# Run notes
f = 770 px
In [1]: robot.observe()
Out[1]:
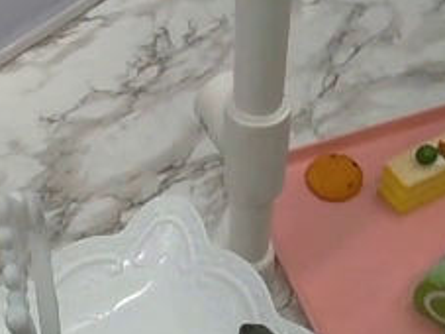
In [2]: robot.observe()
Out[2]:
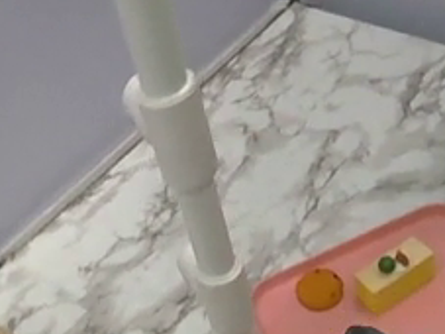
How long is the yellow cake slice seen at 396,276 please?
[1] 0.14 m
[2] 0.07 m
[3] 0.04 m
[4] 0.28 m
[2]
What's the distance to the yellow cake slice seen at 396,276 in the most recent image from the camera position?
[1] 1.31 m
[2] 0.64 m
[2]
